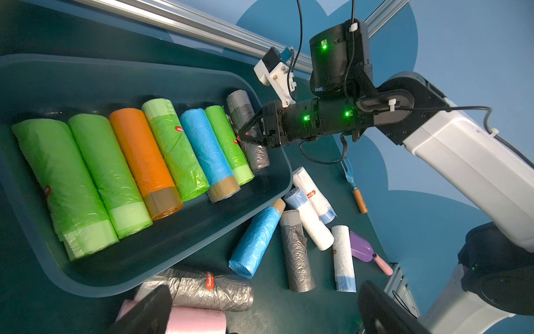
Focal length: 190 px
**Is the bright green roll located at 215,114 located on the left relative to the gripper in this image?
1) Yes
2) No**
1)

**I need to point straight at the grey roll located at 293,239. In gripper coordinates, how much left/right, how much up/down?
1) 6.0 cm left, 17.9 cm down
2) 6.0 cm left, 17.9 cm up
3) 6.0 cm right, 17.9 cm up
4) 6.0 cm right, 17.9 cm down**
4)

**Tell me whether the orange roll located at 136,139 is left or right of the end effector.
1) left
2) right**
1)

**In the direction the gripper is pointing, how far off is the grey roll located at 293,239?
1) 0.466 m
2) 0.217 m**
2)

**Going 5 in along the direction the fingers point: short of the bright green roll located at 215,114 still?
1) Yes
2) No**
1)

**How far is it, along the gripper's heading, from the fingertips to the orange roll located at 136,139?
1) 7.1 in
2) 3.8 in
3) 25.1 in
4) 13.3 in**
1)

